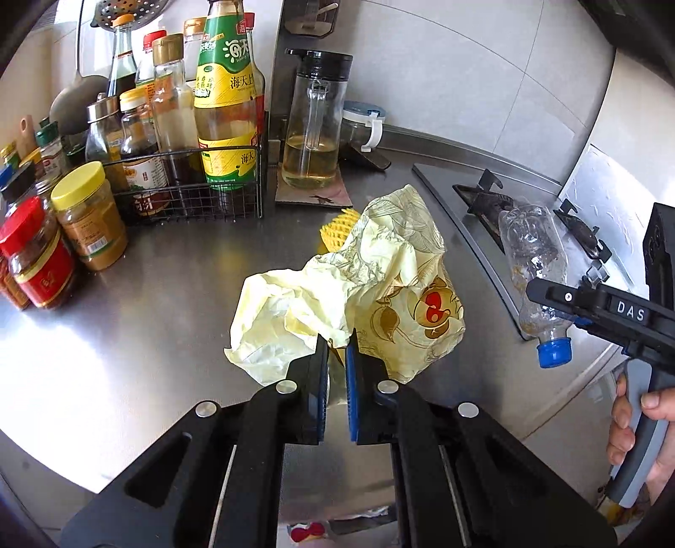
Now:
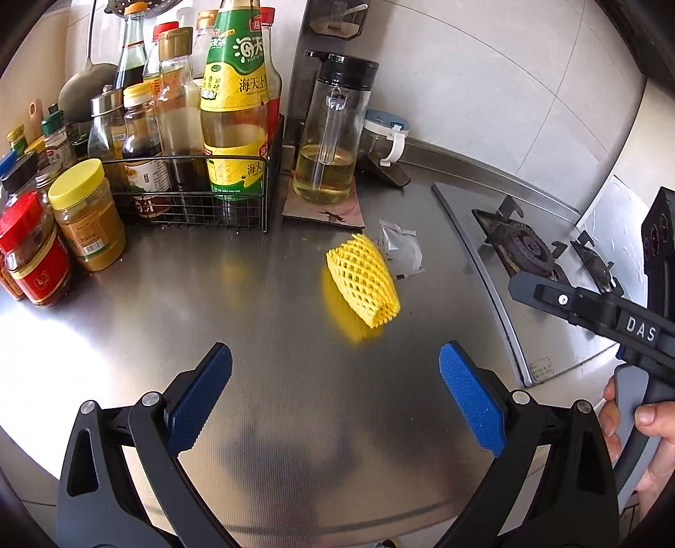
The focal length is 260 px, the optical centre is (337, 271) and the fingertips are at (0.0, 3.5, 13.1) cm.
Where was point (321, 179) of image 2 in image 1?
[308, 167]
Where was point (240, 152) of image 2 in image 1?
[234, 143]
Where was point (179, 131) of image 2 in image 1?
[175, 130]
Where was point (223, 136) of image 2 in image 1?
[217, 130]
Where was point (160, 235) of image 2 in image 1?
[160, 231]
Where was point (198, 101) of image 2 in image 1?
[192, 101]
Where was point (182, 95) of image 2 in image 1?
[174, 97]
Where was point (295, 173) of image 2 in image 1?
[282, 164]
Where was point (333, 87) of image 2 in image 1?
[313, 80]
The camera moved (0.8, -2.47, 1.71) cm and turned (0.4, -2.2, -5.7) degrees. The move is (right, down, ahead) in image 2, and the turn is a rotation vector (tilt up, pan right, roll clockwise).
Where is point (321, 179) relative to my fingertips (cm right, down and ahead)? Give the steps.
In image 1: (308, 167)
Lens distortion: too large to triangulate
Depth: about 31.1 cm
Right of the camera: about -2.1 cm
Down from the camera: about -11.5 cm
From the fingertips = (right, down, depth) - fingertips = (-2.1, -11.5, 31.1) - (0.0, 3.5, 13.1) = (-2.1, -15.0, 18.0) cm
Between the fingers? no
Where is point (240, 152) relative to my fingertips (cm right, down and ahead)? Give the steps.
In image 1: (234, 143)
Lens distortion: too large to triangulate
Depth: about 21.2 cm
Right of the camera: about -9.1 cm
Down from the camera: about -11.1 cm
From the fingertips = (right, down, depth) - fingertips = (-9.1, -11.1, 21.2) - (0.0, 3.5, 13.1) = (-9.1, -14.6, 8.1) cm
Between the fingers? no
